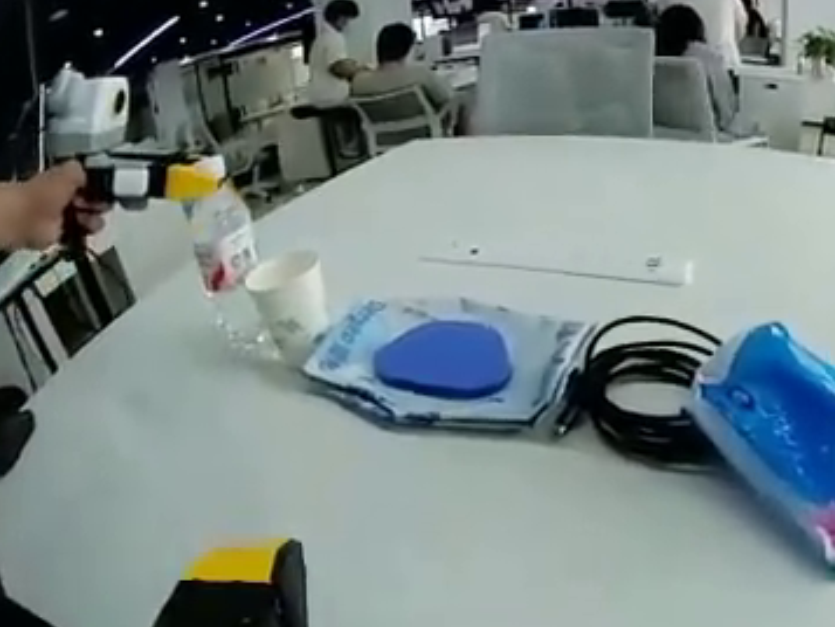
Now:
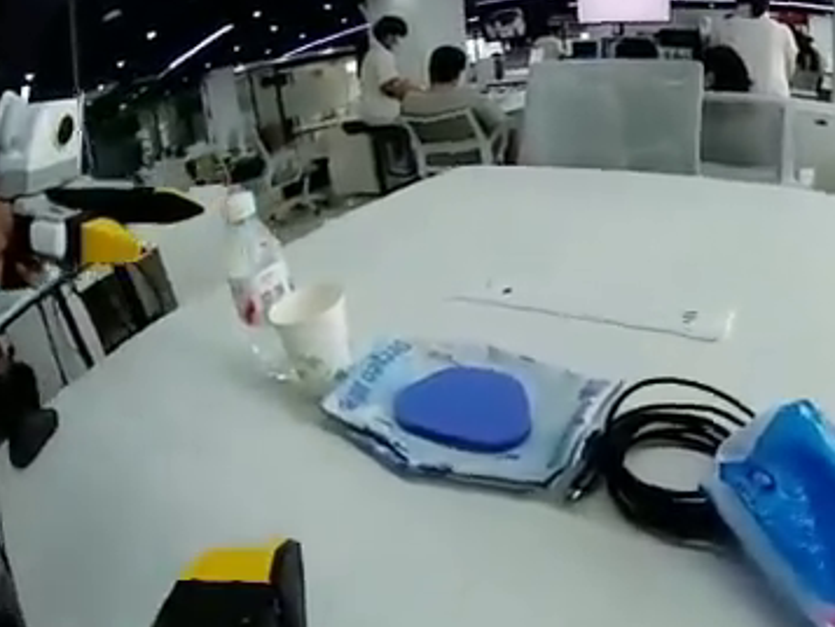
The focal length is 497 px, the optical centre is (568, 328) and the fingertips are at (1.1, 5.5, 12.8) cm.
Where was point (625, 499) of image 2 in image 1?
[610, 430]
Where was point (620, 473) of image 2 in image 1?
[603, 405]
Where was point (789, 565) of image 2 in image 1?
[775, 474]
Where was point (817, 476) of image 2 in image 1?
[793, 390]
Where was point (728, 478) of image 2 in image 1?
[709, 397]
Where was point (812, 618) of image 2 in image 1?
[802, 524]
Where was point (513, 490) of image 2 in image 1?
[500, 431]
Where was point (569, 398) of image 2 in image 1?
[547, 341]
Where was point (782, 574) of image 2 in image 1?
[769, 484]
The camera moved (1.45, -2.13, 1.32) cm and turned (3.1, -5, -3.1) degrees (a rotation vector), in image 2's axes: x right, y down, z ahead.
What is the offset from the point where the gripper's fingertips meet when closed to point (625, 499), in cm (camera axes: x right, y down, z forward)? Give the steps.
Same point in image 1: (610, 430)
Lens distortion: too large to triangulate
Estimated depth ≈ 29.0 cm
Right of the camera ≈ 3.5 cm
Down from the camera ≈ 10.5 cm
From the fingertips = (right, down, depth) - fingertips = (3.5, 10.5, 29.0) - (1.1, 5.5, 12.8) = (2.4, 5.0, 16.2) cm
Between the fingers? no
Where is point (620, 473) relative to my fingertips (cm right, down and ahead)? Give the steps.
Same point in image 1: (603, 405)
Lens distortion: too large to triangulate
Estimated depth ≈ 29.4 cm
Right of the camera ≈ 3.1 cm
Down from the camera ≈ 8.9 cm
From the fingertips = (right, down, depth) - fingertips = (3.1, 8.9, 29.4) - (1.1, 5.5, 12.8) = (2.0, 3.4, 16.6) cm
Between the fingers? no
